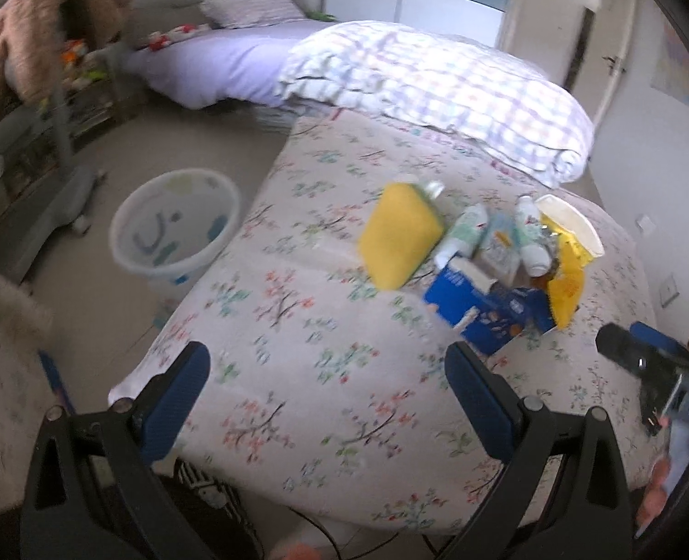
line length point [172, 150] to point [212, 84] (mm): 319
distance camera to point [212, 84] (mm): 731
point [551, 231] → point [494, 431] length (mm): 336
which farther point [521, 221] or point [172, 150]: point [172, 150]
